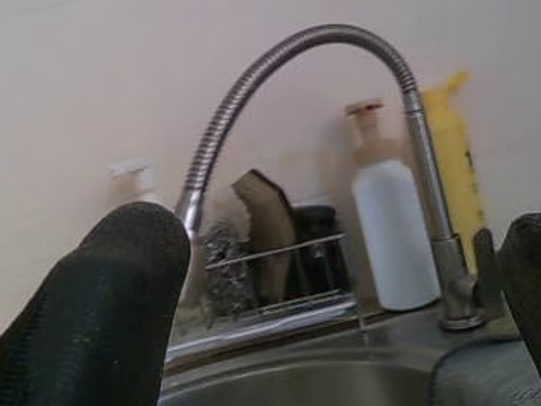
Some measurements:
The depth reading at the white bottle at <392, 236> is 0.540 meters.
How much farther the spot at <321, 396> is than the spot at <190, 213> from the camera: 0.118 meters.
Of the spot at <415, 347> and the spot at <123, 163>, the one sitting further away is the spot at <123, 163>.
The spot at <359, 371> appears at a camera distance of 0.482 meters.
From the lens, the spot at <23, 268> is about 0.611 meters away.
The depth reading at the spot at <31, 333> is 0.065 meters.
